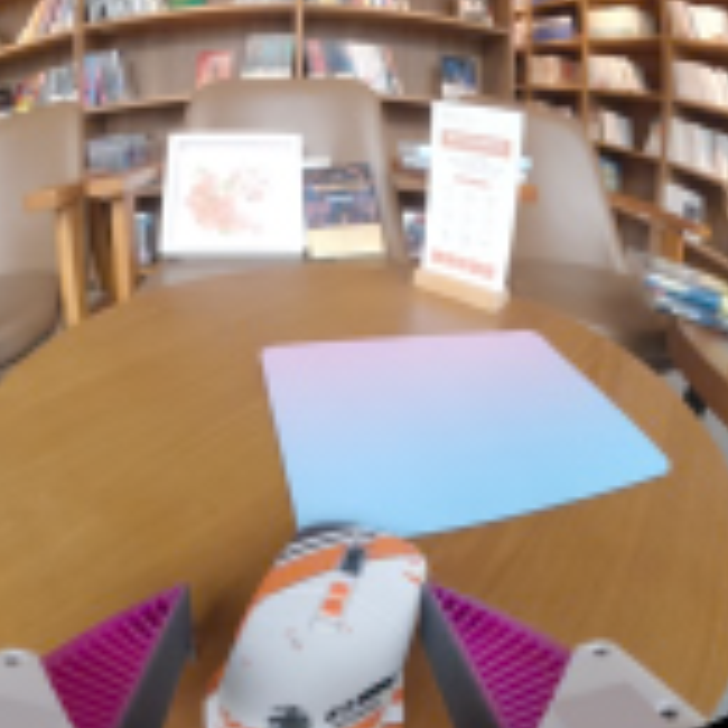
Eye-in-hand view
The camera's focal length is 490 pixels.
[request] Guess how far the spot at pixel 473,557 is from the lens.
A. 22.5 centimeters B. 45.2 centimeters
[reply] A
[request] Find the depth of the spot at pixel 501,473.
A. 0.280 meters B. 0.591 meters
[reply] A
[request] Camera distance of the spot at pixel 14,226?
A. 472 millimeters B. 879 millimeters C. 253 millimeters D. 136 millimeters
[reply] B
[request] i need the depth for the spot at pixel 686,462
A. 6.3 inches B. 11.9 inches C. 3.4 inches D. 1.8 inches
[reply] B
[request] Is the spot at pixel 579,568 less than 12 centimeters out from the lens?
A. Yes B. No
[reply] B
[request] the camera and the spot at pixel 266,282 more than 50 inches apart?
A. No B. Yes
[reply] A
